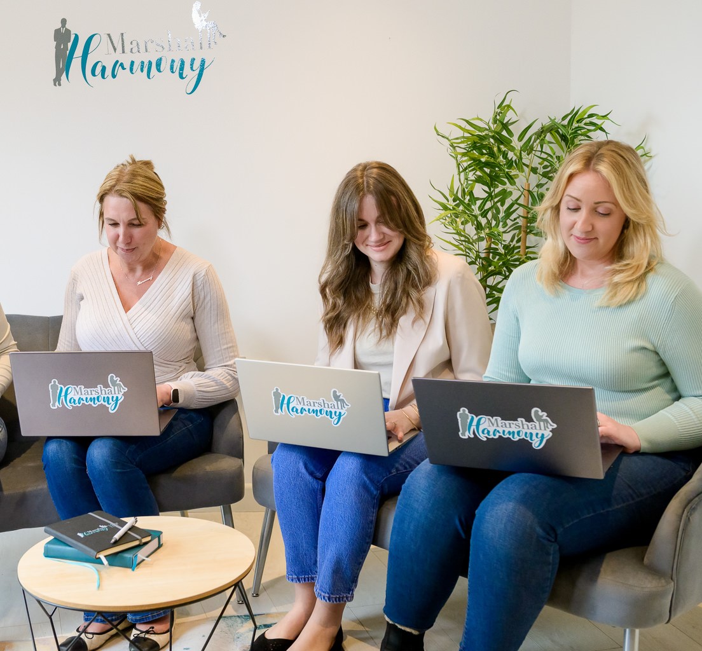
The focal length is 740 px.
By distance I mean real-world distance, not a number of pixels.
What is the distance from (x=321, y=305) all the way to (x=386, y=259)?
2.91ft

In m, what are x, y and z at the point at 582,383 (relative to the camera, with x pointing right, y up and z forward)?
(0.49, -0.12, 1.56)

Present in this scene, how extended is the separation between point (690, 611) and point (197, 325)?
1.54 metres

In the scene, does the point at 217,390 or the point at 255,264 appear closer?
the point at 217,390

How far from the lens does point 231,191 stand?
263cm

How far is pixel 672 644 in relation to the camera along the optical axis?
1781mm

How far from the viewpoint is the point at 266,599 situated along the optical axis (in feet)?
6.68

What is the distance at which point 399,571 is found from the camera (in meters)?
1.47

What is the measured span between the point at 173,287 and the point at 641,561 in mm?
1390

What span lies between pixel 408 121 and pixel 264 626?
177 cm

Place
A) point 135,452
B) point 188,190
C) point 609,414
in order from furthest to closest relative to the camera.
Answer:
point 188,190 > point 135,452 > point 609,414

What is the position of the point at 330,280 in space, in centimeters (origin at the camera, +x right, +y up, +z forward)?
(-5, 12, 197)

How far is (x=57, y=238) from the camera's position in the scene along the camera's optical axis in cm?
257

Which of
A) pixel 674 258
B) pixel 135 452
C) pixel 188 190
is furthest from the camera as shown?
pixel 188 190

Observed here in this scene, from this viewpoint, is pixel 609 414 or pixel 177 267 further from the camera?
pixel 177 267

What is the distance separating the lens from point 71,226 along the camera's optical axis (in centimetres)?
258

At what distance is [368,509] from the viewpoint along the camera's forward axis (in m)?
1.60

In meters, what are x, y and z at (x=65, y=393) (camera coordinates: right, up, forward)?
(-0.67, -0.16, 1.74)

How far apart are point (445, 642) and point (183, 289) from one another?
1.17m

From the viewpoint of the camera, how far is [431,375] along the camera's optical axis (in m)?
1.89

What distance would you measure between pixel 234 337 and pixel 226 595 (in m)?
0.73

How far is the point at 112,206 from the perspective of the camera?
2.02m

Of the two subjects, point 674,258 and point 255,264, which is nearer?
point 674,258
